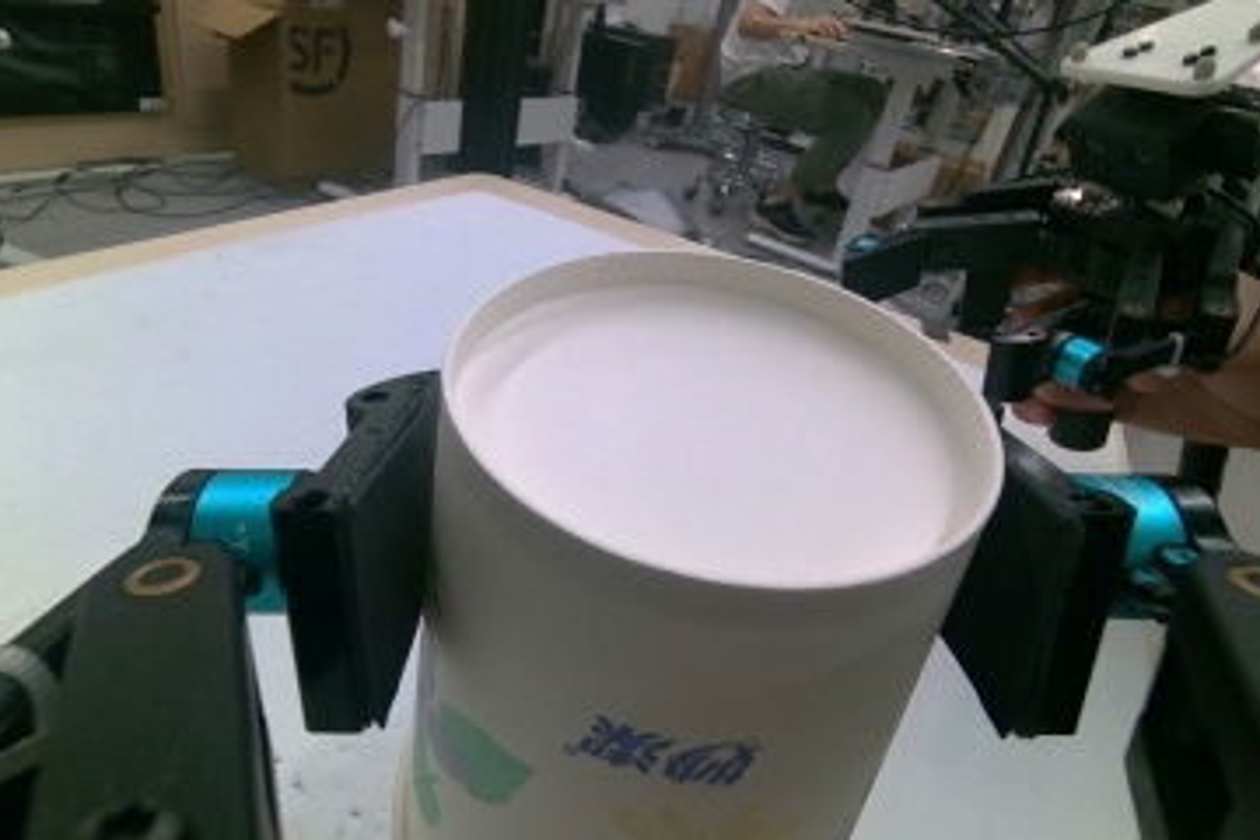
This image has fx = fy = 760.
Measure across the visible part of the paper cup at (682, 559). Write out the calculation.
Physical size ≈ 5.3 cm
Endpoints: (436, 533), (954, 588)
Size in pixels = √((954 - 436)² + (588 - 533)²) = 521 px
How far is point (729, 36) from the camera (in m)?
2.847
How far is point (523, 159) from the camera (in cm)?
291.6
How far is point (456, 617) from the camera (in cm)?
8.3
